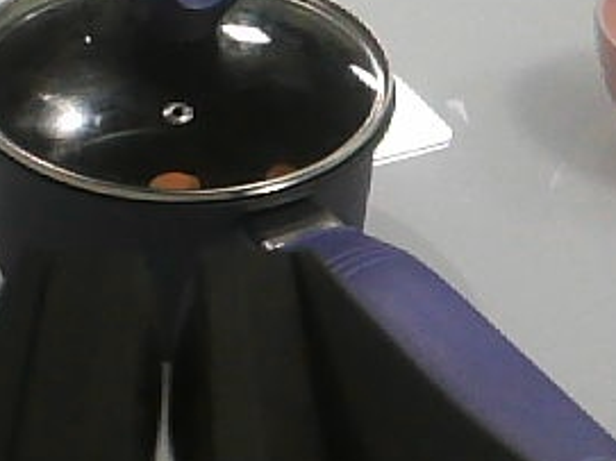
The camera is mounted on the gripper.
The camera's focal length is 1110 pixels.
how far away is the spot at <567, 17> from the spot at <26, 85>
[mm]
370 mm.
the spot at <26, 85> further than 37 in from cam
No.
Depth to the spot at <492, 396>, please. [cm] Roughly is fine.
32 cm.
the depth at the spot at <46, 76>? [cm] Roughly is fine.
43 cm.
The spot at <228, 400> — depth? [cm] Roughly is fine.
9 cm.
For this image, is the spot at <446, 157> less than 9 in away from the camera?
No.
